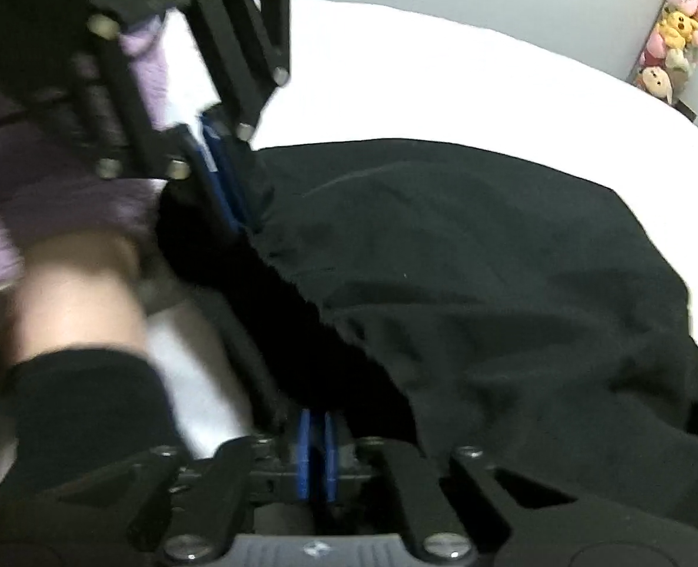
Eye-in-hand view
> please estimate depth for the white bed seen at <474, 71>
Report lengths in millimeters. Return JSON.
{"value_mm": 537}
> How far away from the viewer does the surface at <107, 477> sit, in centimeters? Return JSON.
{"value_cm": 6.6}
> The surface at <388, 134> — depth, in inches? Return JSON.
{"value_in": 14.2}
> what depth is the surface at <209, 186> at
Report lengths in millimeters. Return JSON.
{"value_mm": 159}
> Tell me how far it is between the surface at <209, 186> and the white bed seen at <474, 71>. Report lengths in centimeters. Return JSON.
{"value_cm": 50.7}
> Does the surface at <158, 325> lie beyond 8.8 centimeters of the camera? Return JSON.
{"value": true}
